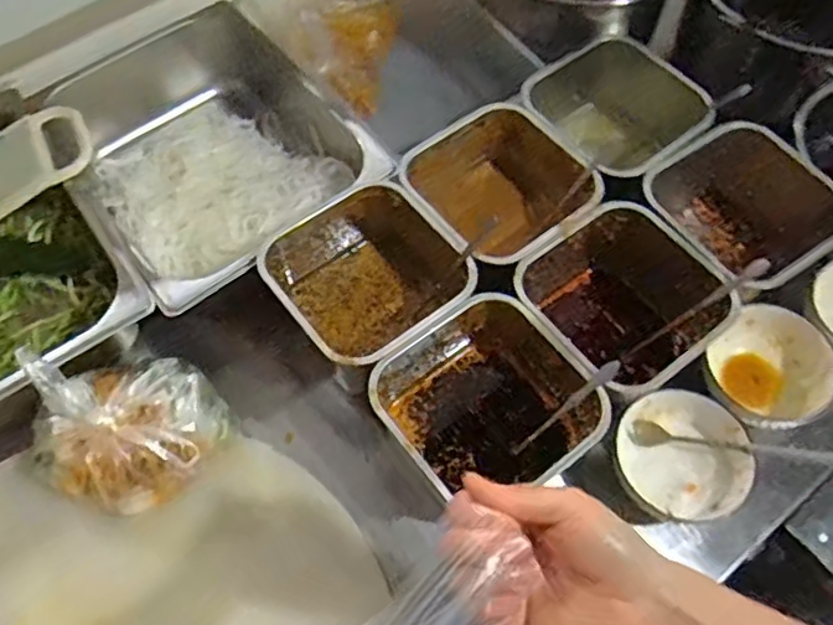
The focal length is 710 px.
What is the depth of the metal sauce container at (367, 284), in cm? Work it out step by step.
Endpoints: (296, 322), (438, 222)
Actual size ≈ 16.3 cm
Apparent size = √((438 − 296)² + (322 − 222)²) = 174 px
Distance from the camera = focal length × actual size ÷ apparent size = 710 × 16.3 ÷ 174 = 66.5 cm
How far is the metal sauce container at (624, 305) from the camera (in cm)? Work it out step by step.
Endpoints: (566, 229), (687, 366)
Actual size ≈ 17.2 cm
Apparent size = √((687 − 566)² + (366 − 229)²) = 183 px
Distance from the camera = focal length × actual size ÷ apparent size = 710 × 17.2 ÷ 183 = 66.7 cm
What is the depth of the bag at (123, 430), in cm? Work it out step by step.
Endpoints: (33, 427), (232, 427)
Actual size ≈ 16.8 cm
Apparent size = 232 − 33 = 199 px
Distance from the camera = focal length × actual size ÷ apparent size = 710 × 16.8 ÷ 199 = 59.9 cm
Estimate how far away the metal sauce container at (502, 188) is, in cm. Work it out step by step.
Endpoints: (446, 127), (554, 235)
Actual size ≈ 15.6 cm
Apparent size = √((554 − 446)² + (235 − 127)²) = 153 px
Distance from the camera = focal length × actual size ÷ apparent size = 710 × 15.6 ÷ 153 = 72.4 cm
